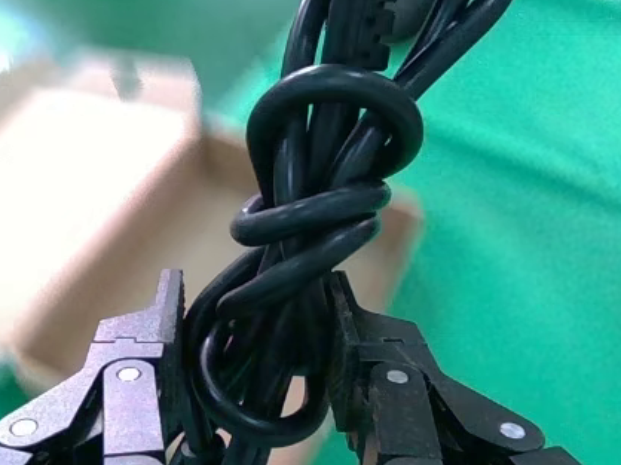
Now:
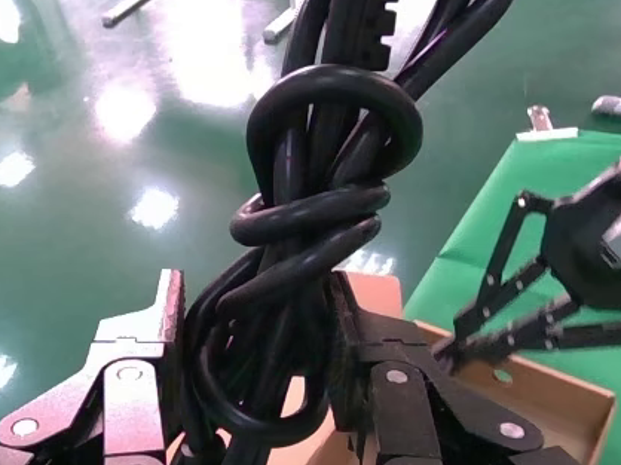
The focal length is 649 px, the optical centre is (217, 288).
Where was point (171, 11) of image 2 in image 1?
out of view
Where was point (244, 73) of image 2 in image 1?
out of view
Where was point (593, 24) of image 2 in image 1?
out of view
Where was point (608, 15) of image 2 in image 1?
out of view
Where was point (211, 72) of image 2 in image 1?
out of view
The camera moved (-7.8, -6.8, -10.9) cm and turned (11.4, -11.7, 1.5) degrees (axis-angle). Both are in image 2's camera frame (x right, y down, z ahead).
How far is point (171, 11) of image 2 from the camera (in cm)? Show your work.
In image 1: out of view, so can't triangulate
Depth ≈ 345.3 cm
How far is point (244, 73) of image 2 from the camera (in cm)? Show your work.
In image 1: out of view, so can't triangulate
Depth ≈ 282.1 cm
